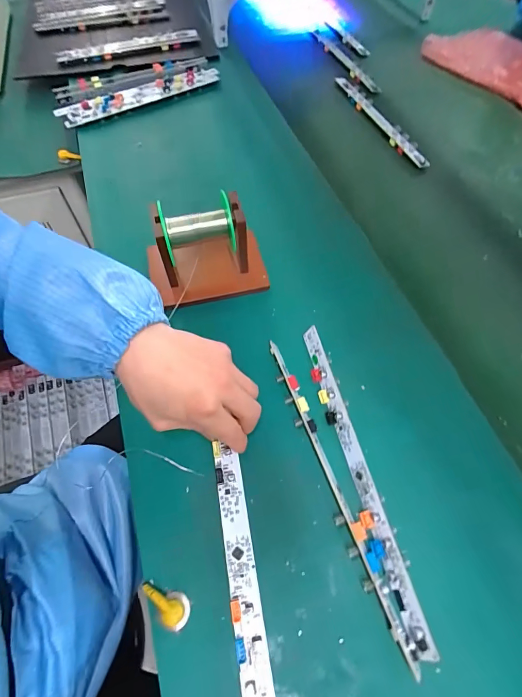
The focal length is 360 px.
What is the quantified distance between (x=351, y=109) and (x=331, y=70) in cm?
13.9

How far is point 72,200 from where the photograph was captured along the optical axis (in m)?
0.72

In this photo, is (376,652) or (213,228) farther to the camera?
(213,228)

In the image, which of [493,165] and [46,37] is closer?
[493,165]

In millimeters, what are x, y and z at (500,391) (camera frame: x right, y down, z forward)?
(248, 44, 373)

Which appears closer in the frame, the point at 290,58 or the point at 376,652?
the point at 376,652

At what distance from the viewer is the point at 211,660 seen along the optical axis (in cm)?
27.3

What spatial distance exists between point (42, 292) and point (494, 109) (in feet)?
2.54

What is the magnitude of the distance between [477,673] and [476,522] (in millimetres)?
104

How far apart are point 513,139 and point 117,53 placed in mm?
743

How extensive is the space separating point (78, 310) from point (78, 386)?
70.2cm

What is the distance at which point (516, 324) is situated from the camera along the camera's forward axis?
1.364 ft

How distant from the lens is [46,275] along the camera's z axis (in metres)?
0.26

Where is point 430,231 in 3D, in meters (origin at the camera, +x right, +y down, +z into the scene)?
(0.238, -0.165, 0.504)

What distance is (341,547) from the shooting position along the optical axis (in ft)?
0.99

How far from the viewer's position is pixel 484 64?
2.237ft

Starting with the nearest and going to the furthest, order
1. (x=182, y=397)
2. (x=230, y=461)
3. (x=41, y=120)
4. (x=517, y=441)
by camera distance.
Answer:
(x=182, y=397) < (x=230, y=461) < (x=517, y=441) < (x=41, y=120)

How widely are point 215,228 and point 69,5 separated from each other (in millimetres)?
879

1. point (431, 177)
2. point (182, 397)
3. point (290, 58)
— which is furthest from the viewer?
point (290, 58)

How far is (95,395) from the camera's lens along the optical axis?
86.9cm

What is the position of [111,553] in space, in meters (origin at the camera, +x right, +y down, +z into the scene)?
(-0.197, 0.270, 0.473)

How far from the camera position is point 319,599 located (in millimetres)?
288

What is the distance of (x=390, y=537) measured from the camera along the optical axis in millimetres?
297
